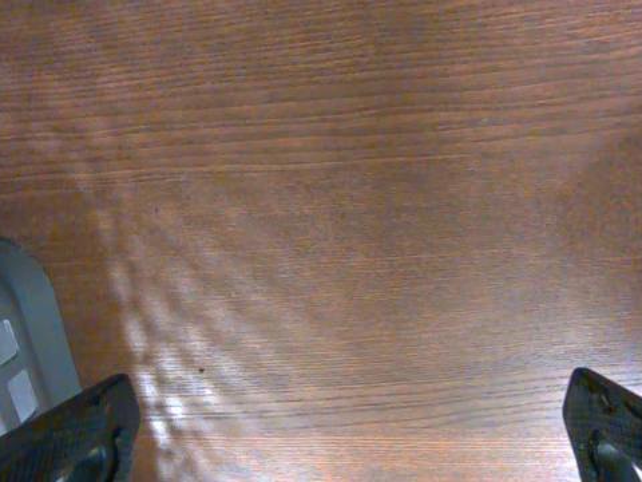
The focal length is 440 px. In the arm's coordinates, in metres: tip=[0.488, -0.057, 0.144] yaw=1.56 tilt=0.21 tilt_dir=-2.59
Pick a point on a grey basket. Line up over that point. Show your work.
Grey basket: pixel (0, 374)
Spot straight below the gripper: (384, 228)
Offset right in the image ~ -0.192 m
Offset up in the image ~ -0.070 m
Image right, in the arm's axes = (cos(yaw), sin(yaw)) = (cos(1.56), sin(1.56)) = (0.011, 1.000)
Image up, in the arm's axes = (-sin(yaw), cos(yaw)) = (-1.000, 0.011)
Move = offset right * image right + offset up * image up = -0.192 * (0.011, 1.000) + (-0.070) * (-1.000, 0.011) = (0.068, -0.193) m
New position = tip + move = (0.488, -0.057) + (0.068, -0.193) = (0.556, -0.250) m
Length of the move = sqrt(0.068**2 + (-0.193)**2) = 0.205 m
Lined up already (within 0.02 m)? 0.205 >= 0.02, so no
